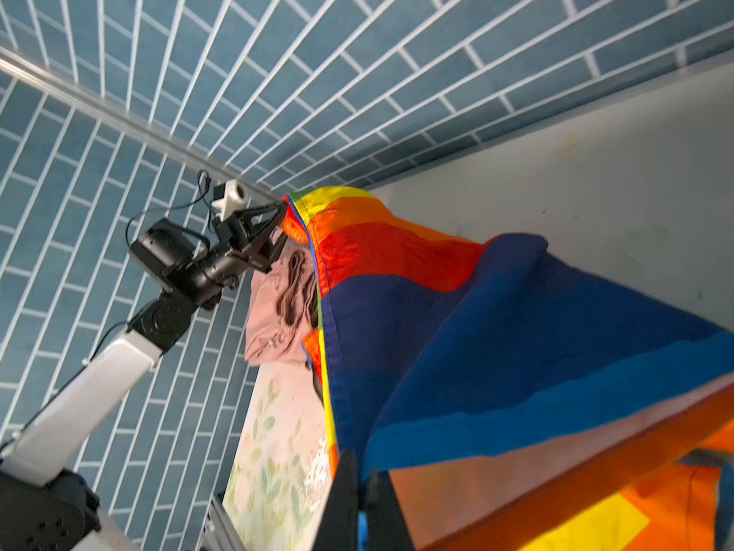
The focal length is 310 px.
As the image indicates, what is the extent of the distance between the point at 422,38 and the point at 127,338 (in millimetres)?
488

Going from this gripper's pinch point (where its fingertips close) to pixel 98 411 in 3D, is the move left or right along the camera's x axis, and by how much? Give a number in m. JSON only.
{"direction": "left", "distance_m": 0.322}

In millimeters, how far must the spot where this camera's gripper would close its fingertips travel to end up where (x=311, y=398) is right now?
517

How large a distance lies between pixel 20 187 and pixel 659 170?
3.080 feet

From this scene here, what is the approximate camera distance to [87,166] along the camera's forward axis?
61.4 centimetres

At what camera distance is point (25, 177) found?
556mm

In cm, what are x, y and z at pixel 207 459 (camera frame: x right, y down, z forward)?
(-39.2, 42.2, 73.2)

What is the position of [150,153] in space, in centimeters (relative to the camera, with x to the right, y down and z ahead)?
(-48.4, -25.3, 68.3)

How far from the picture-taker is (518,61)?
0.362 m

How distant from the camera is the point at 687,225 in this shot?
0.269 m

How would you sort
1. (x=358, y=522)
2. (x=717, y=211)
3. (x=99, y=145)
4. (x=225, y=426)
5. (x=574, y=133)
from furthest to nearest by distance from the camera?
(x=225, y=426), (x=99, y=145), (x=574, y=133), (x=717, y=211), (x=358, y=522)

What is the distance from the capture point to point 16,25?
0.475m

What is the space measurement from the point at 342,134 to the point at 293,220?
0.626 feet

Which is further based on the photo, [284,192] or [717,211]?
[284,192]

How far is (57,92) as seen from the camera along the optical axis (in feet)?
1.889

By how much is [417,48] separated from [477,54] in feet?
0.223

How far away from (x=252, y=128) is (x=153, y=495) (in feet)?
2.505

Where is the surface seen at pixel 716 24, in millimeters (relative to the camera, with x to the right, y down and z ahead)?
(301, -204, 285)

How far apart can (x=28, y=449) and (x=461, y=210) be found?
22.72 inches

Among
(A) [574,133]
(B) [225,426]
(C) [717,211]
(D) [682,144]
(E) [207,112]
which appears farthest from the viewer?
(B) [225,426]

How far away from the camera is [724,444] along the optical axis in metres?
0.201

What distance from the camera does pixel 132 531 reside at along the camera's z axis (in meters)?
0.631

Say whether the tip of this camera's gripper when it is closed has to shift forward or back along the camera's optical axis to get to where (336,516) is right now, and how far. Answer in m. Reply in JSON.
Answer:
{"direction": "back", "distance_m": 0.027}

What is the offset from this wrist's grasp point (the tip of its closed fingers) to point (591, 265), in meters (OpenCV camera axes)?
(0.222, -0.063, 0.217)

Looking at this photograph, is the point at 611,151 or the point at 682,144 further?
the point at 611,151

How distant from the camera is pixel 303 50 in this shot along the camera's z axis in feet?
1.326

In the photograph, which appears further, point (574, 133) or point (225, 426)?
point (225, 426)
